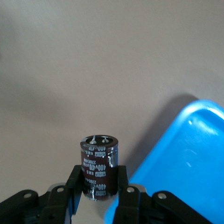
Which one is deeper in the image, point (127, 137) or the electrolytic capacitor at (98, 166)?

Farther: point (127, 137)

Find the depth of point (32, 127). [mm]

Depth: 279 mm.

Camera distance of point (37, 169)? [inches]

Roughly 11.6 in.

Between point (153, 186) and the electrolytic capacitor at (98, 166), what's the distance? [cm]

That's roughly 20.6 cm.

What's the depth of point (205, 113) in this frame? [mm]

I'd say 265 mm.

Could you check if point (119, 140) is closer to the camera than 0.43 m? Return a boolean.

true

